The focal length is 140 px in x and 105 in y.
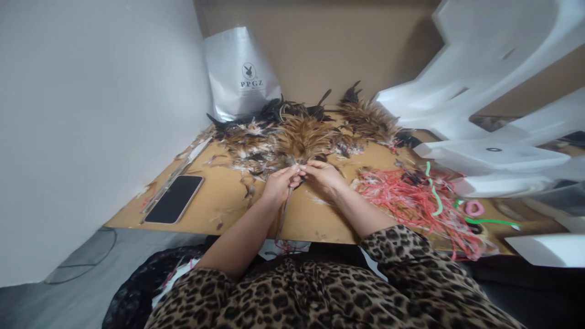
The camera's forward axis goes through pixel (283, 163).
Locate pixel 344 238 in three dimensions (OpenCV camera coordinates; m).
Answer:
(0.134, 0.218, 0.315)

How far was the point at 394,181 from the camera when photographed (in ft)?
1.337

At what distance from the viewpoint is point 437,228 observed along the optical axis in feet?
1.081

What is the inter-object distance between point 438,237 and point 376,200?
0.147 m

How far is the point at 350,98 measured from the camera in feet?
2.276

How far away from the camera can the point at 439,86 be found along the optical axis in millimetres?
577

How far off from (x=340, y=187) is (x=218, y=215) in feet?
0.976

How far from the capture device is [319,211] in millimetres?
361

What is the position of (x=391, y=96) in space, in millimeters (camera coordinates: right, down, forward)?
(496, -407, 666)

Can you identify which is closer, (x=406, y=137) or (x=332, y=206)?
(x=332, y=206)

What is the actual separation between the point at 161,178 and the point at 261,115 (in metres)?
0.444

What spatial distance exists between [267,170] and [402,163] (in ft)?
1.457

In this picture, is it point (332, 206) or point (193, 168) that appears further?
point (193, 168)

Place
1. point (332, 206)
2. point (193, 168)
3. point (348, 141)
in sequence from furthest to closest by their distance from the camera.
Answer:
1. point (348, 141)
2. point (193, 168)
3. point (332, 206)

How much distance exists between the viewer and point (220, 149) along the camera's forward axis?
521 mm

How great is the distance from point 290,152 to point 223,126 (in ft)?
1.257

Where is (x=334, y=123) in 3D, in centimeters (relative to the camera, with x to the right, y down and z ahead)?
(23.5, -24.0, 66.2)

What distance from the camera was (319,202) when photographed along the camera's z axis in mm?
376

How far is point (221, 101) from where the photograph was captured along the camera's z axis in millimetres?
550

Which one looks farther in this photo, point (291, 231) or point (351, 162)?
point (351, 162)

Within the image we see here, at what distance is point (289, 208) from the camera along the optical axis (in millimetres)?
367

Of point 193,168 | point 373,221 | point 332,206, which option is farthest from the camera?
point 193,168

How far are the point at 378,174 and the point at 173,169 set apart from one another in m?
0.628
